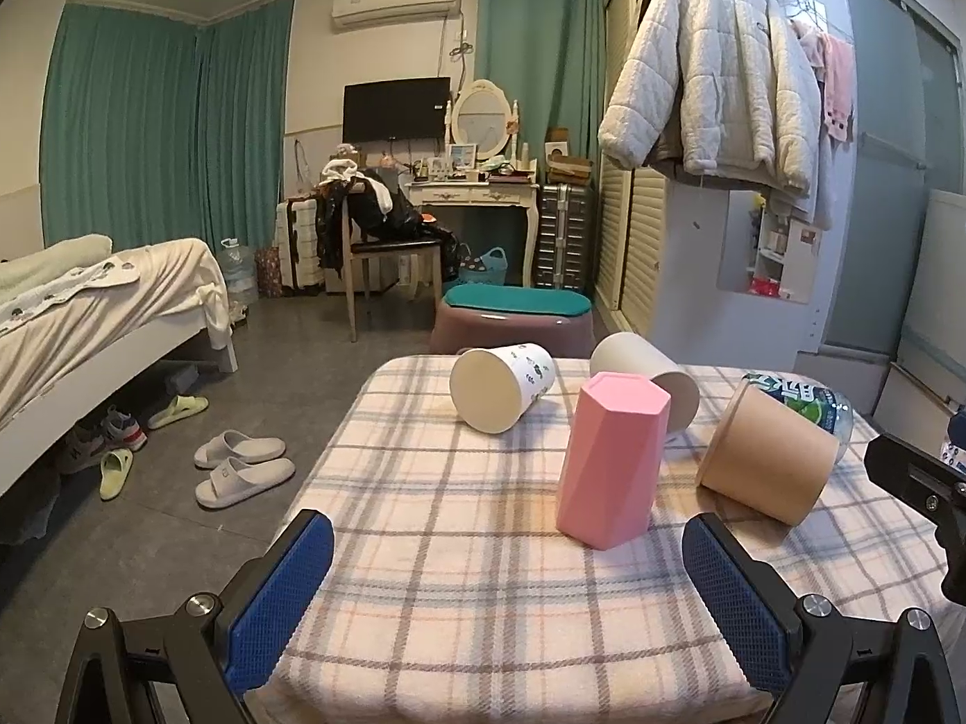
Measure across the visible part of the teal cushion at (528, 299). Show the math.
Actual span ≈ 30.9 cm
Endpoints: (445, 294), (590, 304)
Apparent span = √((590 − 445)² + (304 − 294)²) = 145 px
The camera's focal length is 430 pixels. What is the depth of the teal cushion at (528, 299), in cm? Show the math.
Distance = focal length × actual span / apparent span = 430 × 30.9 / 145 = 91.6 cm
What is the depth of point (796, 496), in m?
0.229
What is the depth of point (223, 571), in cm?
72.3
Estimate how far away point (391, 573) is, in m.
0.226
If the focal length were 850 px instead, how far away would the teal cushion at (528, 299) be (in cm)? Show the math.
Distance = focal length × actual span / apparent span = 850 × 30.9 / 145 = 181.1 cm
